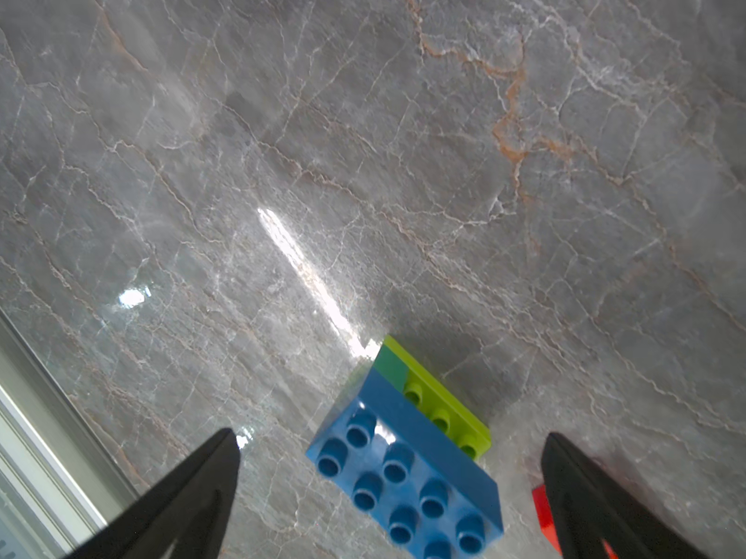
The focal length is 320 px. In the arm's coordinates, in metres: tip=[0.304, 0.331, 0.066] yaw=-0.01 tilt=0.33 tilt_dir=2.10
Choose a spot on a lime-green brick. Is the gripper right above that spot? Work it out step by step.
Lime-green brick: pixel (423, 391)
Going straight down, the gripper lands at: (391, 431)
Gap right in the picture ≈ 0.009 m
Gap up in the picture ≈ -0.006 m (measured in the arm's xy plane; from this camera angle, the point appears above the landing spot)
Picture right, in the arm's axes = (cos(yaw), sin(yaw)) = (cos(-0.01), sin(-0.01)) = (1.000, -0.010)
Picture up, in the arm's axes = (-sin(yaw), cos(yaw)) = (0.010, 1.000)
Move = gap right × picture right + gap up × picture up = 0.009 × (1.000, -0.010) + (-0.006) × (0.010, 1.000) = (0.009, -0.006) m
Target = tip + move = (0.304, 0.331) + (0.009, -0.006) = (0.313, 0.325) m
Length of the move = √(0.009² + (-0.006)²) = 0.011 m
Lined up (within 0.02 m)? 0.011 < 0.02, so yes
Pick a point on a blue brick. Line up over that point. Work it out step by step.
Blue brick: pixel (408, 479)
Going straight down, the gripper lands at: (391, 431)
Gap right in the picture ≈ 0.006 m
Gap up in the picture ≈ -0.013 m
Picture right, in the arm's axes = (cos(yaw), sin(yaw)) = (cos(-0.01), sin(-0.01)) = (1.000, -0.010)
Picture up, in the arm's axes = (-sin(yaw), cos(yaw)) = (0.010, 1.000)
Move = gap right × picture right + gap up × picture up = 0.006 × (1.000, -0.010) + (-0.013) × (0.010, 1.000) = (0.006, -0.013) m
Target = tip + move = (0.304, 0.331) + (0.006, -0.013) = (0.310, 0.318) m
Length of the move = √(0.006² + (-0.013)²) = 0.014 m
Lined up before the move (within 0.02 m)? 0.014 < 0.02, so yes
